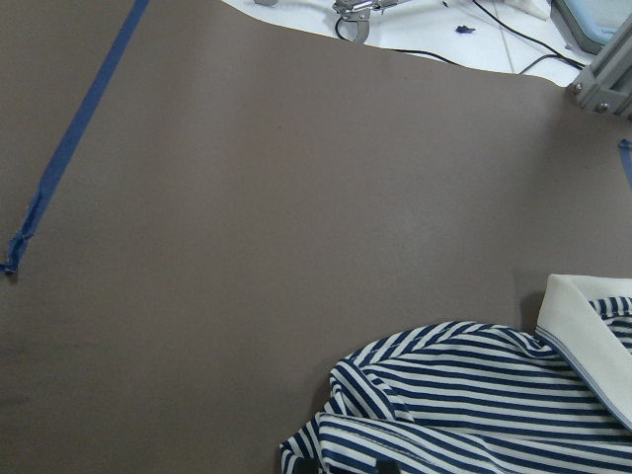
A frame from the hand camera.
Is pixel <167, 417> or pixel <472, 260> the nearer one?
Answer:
pixel <167, 417>
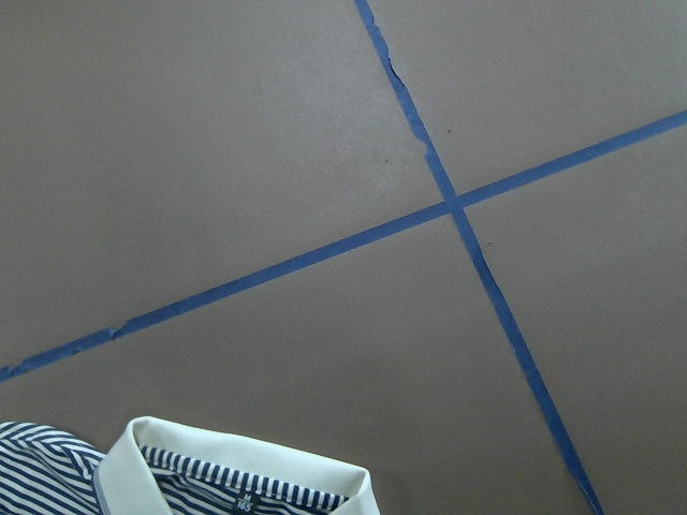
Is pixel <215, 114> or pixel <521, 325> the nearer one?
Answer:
pixel <521, 325>
